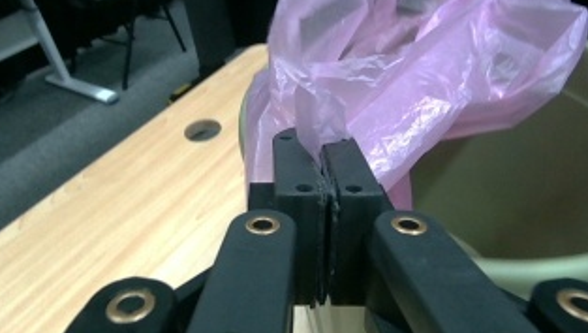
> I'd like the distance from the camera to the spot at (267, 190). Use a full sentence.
The spot at (267, 190) sits 96 mm from the camera.
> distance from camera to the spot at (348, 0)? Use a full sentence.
Measured from the camera, the spot at (348, 0) is 156 mm away.
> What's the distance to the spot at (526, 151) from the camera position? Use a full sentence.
From the viewpoint of this photo, the spot at (526, 151) is 288 mm away.
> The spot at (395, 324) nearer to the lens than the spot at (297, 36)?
Yep
